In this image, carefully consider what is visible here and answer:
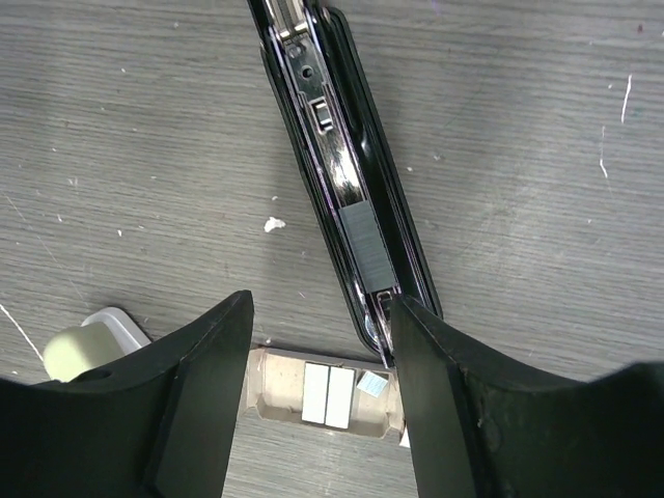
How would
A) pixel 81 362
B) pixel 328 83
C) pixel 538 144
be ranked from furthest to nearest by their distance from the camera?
pixel 81 362 → pixel 538 144 → pixel 328 83

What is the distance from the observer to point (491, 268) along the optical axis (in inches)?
7.27

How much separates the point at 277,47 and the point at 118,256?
138 mm

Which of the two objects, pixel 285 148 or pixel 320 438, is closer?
pixel 285 148

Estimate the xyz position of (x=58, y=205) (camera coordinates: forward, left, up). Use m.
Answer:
(0.211, 0.140, 0.025)

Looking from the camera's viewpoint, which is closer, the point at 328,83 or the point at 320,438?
the point at 328,83

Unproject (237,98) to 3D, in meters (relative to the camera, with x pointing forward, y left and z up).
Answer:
(0.180, 0.040, 0.069)

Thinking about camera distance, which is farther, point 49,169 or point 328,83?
point 49,169

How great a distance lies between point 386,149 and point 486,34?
59 mm

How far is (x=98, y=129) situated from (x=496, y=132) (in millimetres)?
183

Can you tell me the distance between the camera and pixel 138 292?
0.219 meters

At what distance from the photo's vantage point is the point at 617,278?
0.177 m

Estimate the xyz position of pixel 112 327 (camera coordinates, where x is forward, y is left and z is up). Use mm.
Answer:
(213, 112, -39)

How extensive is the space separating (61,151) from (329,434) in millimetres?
204

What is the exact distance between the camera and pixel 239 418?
9.18 inches

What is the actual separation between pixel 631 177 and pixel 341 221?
12.0 centimetres

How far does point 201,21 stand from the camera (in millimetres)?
173

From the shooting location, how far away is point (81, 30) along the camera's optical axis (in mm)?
182

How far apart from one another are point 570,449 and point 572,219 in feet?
0.498

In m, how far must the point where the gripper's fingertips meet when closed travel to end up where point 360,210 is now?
0.038

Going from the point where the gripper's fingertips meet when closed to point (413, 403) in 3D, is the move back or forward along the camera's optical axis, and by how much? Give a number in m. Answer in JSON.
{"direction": "back", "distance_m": 0.037}

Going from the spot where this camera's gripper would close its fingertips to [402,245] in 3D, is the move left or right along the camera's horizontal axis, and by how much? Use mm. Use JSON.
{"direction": "right", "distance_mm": 32}

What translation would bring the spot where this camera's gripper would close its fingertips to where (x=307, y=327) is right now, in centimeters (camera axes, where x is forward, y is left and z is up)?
(5.9, 0.7, -2.0)

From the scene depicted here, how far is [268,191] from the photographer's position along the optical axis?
7.50 inches

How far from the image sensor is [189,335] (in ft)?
0.330

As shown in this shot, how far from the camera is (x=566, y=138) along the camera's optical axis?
16.4 centimetres

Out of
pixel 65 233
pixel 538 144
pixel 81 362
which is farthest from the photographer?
pixel 65 233
